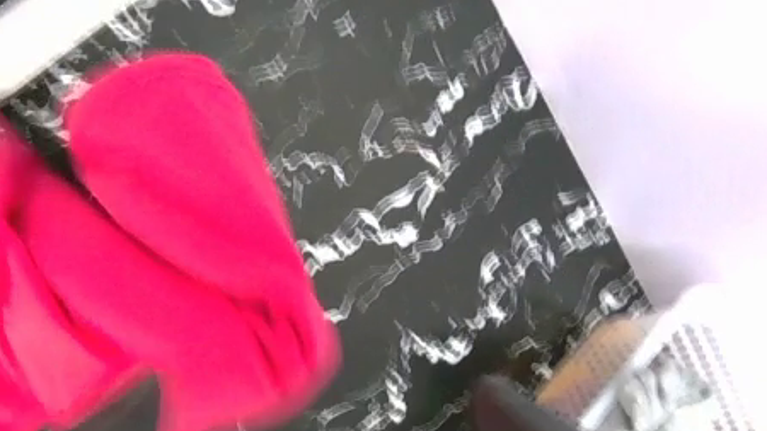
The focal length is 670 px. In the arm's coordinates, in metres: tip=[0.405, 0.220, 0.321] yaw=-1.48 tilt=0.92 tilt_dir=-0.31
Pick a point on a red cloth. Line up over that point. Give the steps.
Red cloth: at (53, 293)
Where the gripper would land: (124, 322)
Gap right in the picture ≈ -0.033 m
Gap up in the picture ≈ 0.015 m
Picture right, in the arm's axes = (cos(yaw), sin(yaw)) = (cos(-1.48), sin(-1.48)) = (0.091, -0.996)
Picture up, in the arm's axes = (-sin(yaw), cos(yaw)) = (0.996, 0.091)
Move = gap right × picture right + gap up × picture up = -0.033 × (0.091, -0.996) + 0.015 × (0.996, 0.091) = (0.012, 0.034) m
New position = tip + move = (0.405, 0.220) + (0.012, 0.034) = (0.417, 0.254) m
Length of the move = √(0.012² + 0.034²) = 0.036 m
Already lined up (within 0.02 m)? 0.036 ≥ 0.02, so no
